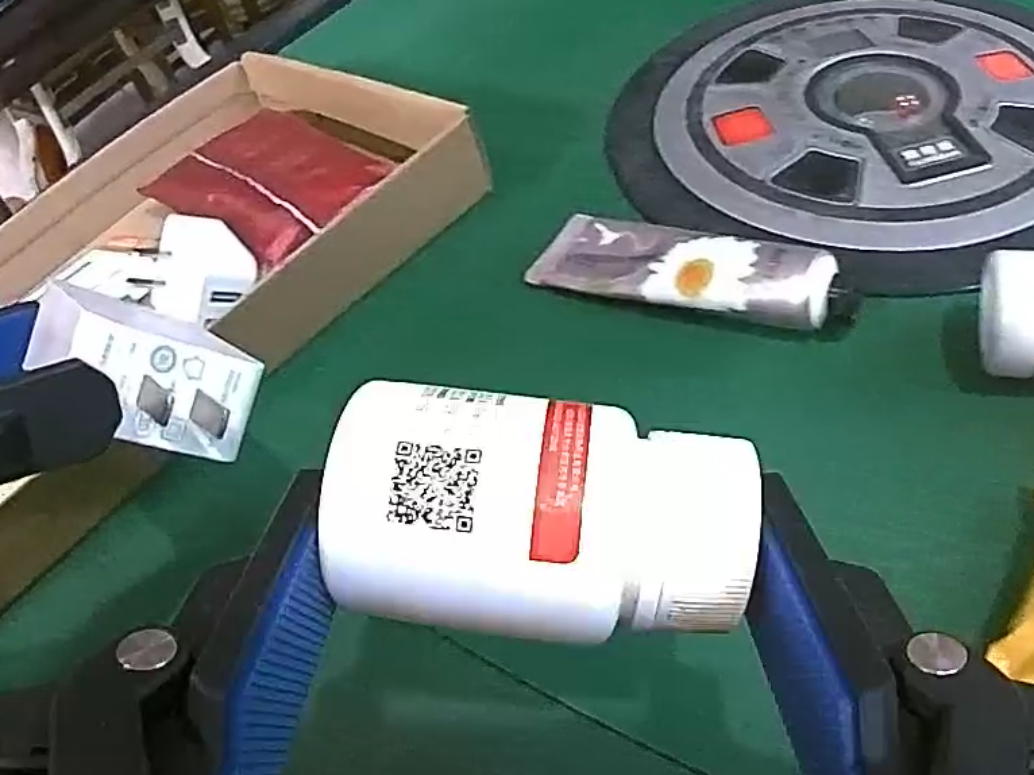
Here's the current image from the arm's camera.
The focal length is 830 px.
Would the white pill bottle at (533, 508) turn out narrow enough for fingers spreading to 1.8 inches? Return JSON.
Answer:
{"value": true}
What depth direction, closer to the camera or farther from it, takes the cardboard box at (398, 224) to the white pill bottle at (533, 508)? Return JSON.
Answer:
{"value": "closer"}
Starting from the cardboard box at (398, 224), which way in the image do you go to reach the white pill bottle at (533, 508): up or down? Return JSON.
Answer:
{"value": "down"}
